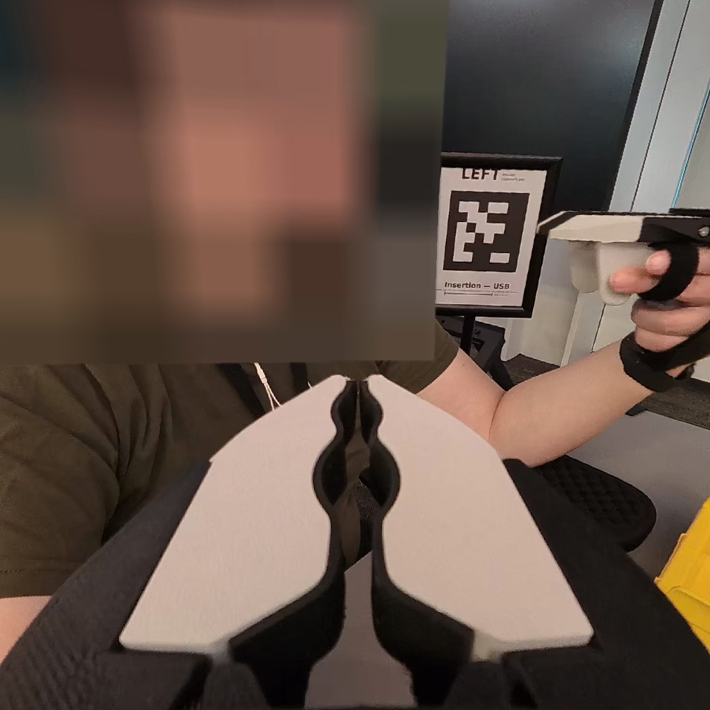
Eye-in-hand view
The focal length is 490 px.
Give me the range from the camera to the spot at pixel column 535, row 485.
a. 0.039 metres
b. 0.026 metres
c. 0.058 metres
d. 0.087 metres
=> d. 0.087 metres
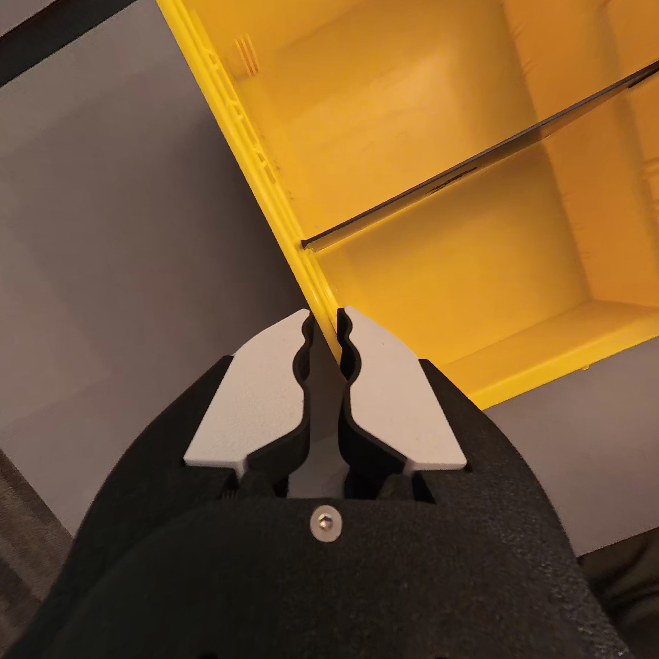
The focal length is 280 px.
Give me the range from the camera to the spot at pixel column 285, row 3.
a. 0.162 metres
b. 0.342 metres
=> a. 0.162 metres
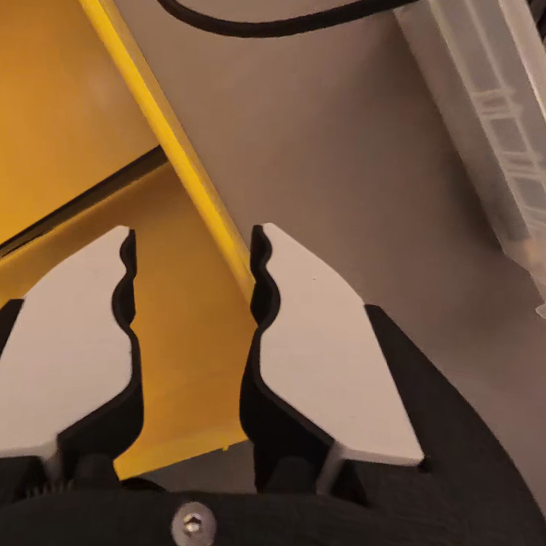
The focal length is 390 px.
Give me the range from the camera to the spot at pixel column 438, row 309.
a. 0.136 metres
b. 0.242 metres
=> b. 0.242 metres
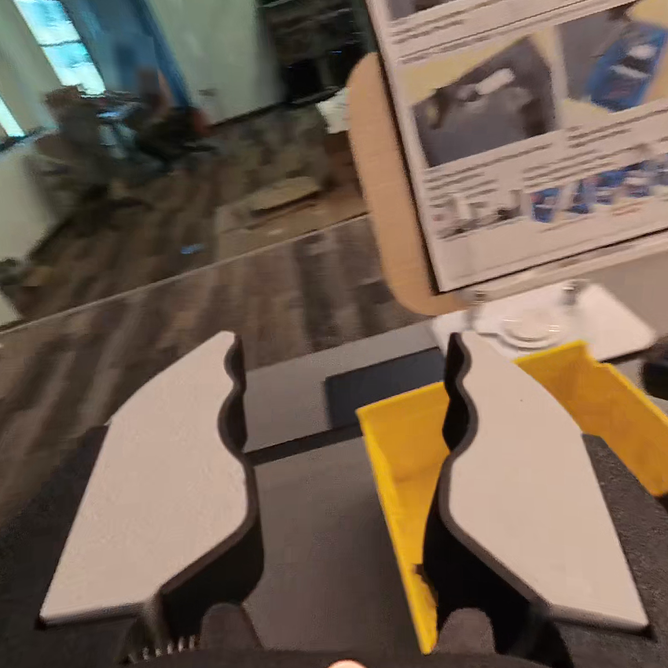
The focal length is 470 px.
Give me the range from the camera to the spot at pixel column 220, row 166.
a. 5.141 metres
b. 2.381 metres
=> a. 5.141 metres
